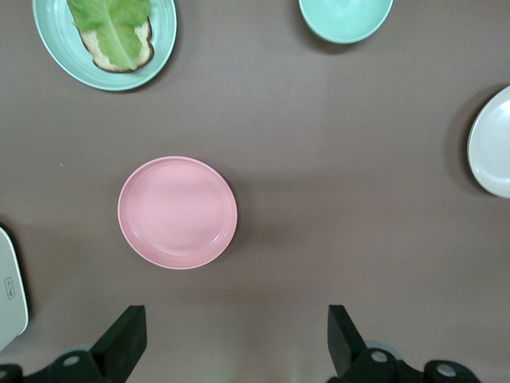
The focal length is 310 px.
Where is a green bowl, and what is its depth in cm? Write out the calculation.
Position in the image: (347, 17)
Edge pixels: (305, 21), (383, 21)
Apparent size = 383 - 305 = 78 px
Real size ≈ 10.9 cm
Depth = focal length * real size / apparent size = 310 * 10.9 / 78 = 43.3 cm
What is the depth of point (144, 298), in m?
0.582
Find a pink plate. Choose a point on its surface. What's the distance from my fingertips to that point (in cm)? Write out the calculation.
Where the fingertips would meet: pixel (238, 311), depth ≈ 16.4 cm
Pink plate: pixel (178, 213), depth ≈ 54.0 cm
Ahead = object depth - fingertip depth = 54.0 - 16.4 = 37.6 cm
Right of the fingertips ≈ -12.8 cm
Down from the fingertips ≈ -3.0 cm
Total distance = sqrt(ahead^2 + right^2 + down^2) = sqrt(37.6^2 + (-12.8)^2 + (-3.0)^2) = 39.8 cm
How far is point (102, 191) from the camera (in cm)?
52.8
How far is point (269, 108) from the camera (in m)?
0.505
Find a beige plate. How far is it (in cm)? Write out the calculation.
Position in the image: (492, 144)
Edge pixels: (488, 102), (488, 191)
Apparent size = 191 - 102 = 89 px
Real size ≈ 15.2 cm
Depth = focal length * real size / apparent size = 310 * 15.2 / 89 = 52.9 cm
